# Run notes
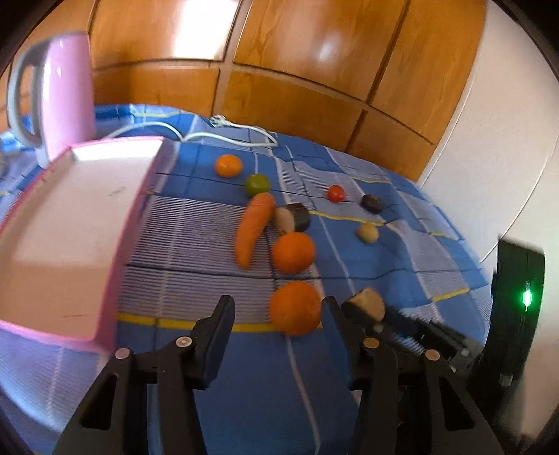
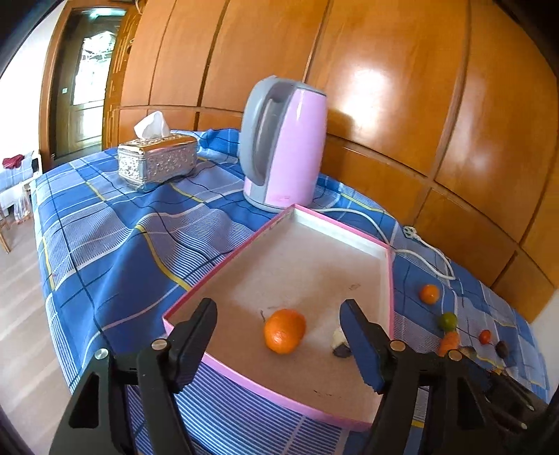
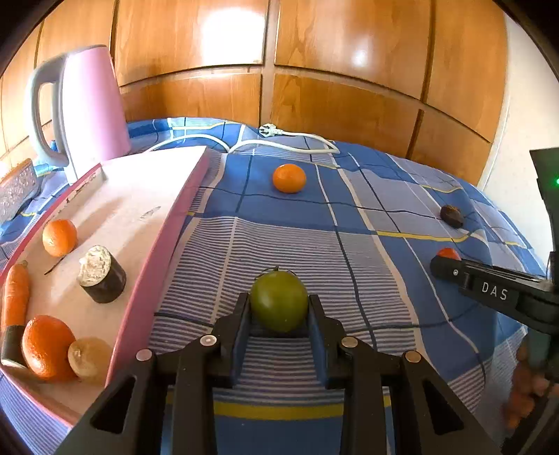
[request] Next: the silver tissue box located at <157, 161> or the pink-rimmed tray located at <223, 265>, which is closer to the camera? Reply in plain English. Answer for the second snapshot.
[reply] The pink-rimmed tray, it seems.
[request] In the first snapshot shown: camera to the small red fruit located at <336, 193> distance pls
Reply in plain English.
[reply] That's 321 millimetres.
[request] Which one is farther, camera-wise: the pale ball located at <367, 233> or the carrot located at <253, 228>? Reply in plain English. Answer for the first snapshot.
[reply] the pale ball
